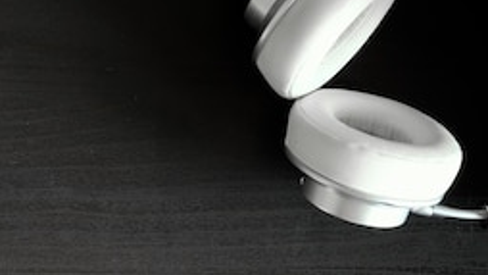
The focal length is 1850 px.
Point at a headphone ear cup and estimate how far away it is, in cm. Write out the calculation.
Location: (369, 156)
Edges: (287, 129), (452, 181)
Span in the image = sqrt((452 - 287)^2 + (181 - 129)^2) = 173 px
True span: about 7.7 cm
Distance = focal length * true span / span in the image = 1850 * 7.7 / 173 = 82.3 cm
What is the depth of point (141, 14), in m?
0.871
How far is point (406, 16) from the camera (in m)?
0.878
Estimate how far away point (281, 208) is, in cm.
89.1
